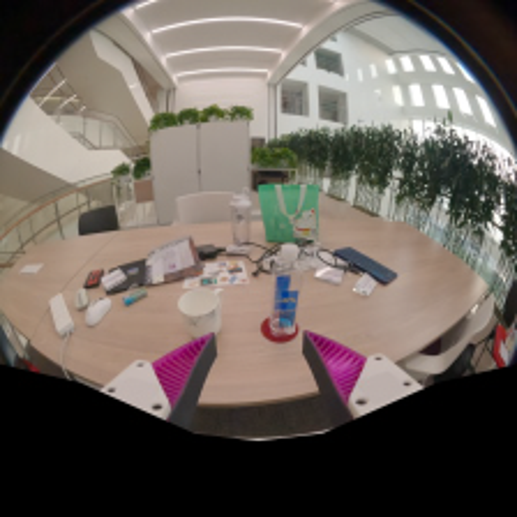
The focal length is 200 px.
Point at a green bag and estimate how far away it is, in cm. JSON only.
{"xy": [289, 213], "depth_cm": 82.2}
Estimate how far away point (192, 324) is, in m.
0.371
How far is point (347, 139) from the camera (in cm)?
277.2
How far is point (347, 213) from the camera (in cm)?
286.2
